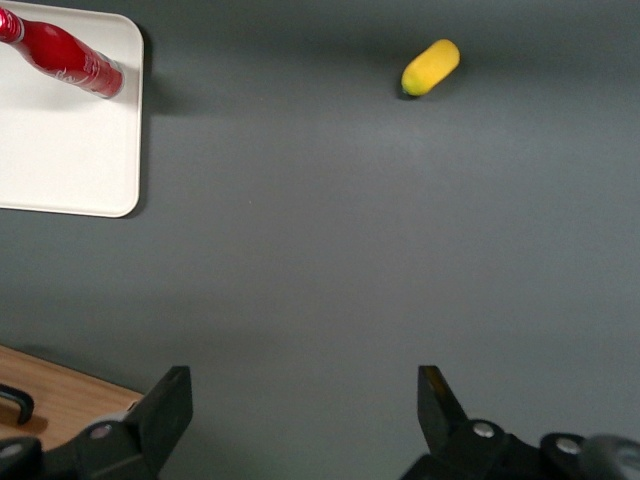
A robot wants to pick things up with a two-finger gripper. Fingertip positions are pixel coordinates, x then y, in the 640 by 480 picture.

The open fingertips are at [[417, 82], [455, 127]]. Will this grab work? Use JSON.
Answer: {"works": false, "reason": "finger_hits_object"}

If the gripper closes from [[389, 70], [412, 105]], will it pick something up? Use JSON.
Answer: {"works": false, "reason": "slips"}

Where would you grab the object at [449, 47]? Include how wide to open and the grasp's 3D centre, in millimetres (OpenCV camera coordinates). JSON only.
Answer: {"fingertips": [[412, 52], [440, 90]], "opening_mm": 65, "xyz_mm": [142, -236, 534]}

